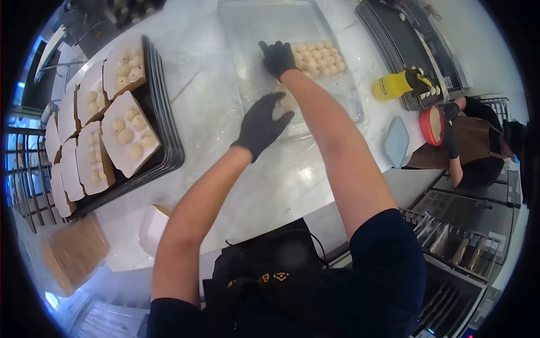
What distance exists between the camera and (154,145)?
29.6cm

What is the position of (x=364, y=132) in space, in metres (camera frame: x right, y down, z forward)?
(0.313, -0.112, 0.510)

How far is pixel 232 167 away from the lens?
11.87 inches

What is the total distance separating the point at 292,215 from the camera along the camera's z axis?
538mm

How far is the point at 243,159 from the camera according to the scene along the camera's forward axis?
1.020 feet

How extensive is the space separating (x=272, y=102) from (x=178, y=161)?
27.5cm

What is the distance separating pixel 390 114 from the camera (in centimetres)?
57.8

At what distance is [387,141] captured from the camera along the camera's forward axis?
0.571 m

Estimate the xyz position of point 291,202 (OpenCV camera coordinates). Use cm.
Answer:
(6.5, 11.6, 53.6)

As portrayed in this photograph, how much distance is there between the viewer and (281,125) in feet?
1.101

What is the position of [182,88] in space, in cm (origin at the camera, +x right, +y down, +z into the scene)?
(-27.4, -23.7, 44.4)

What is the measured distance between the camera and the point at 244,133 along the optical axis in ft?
1.103

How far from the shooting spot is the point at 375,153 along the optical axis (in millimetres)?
579

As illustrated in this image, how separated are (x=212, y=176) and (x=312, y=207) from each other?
36.5 centimetres

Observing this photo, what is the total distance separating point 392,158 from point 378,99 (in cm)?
24.4
